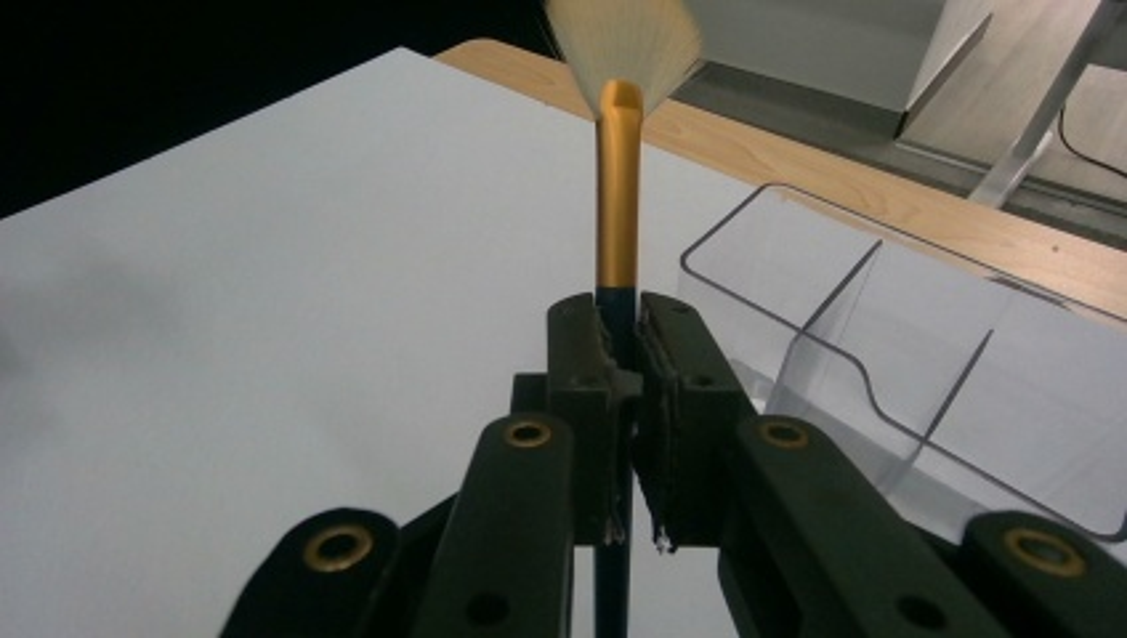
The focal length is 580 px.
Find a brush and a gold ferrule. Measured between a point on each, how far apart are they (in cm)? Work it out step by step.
Brush: at (628, 41), depth ≈ 9.6 cm
Gold ferrule: at (620, 99), depth ≈ 9.5 cm
Gap in the image plane ≈ 1.0 cm
Depth gap = 9.6 − 9.5 = 0.1 cm
Distance = √(gap in the image plane² + depth gap²) = √(1.0² + 0.1²) = 1.0 cm
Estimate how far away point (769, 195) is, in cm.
20.9
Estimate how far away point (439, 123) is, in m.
0.456
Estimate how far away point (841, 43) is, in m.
1.492
